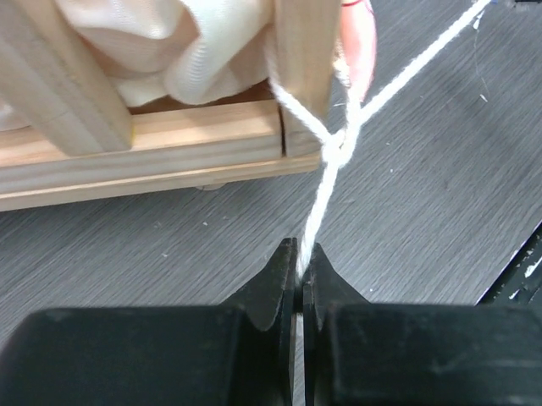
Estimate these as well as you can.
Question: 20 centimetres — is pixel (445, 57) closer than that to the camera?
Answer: nope

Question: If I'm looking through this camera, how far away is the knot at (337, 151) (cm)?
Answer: ~11.5 centimetres

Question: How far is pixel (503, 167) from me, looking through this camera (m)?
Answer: ~0.273 metres

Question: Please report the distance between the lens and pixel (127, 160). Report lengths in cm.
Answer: ~15.7 centimetres

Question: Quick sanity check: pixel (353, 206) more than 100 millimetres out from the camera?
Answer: yep

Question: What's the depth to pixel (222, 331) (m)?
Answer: ~0.035 metres

